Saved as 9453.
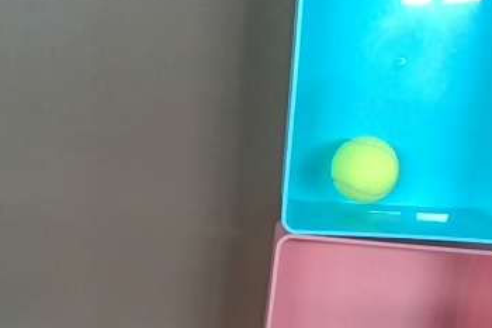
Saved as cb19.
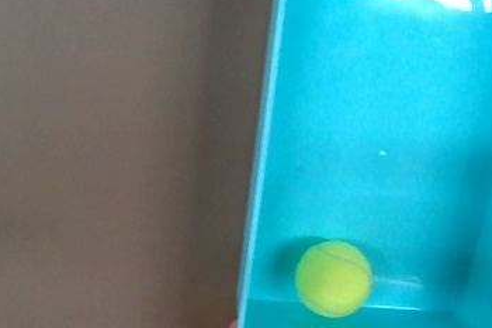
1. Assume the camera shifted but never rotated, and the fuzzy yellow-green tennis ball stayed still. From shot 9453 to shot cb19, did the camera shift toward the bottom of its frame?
No.
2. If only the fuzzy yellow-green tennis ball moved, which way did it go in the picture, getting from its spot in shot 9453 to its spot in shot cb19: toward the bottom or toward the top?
Toward the bottom.
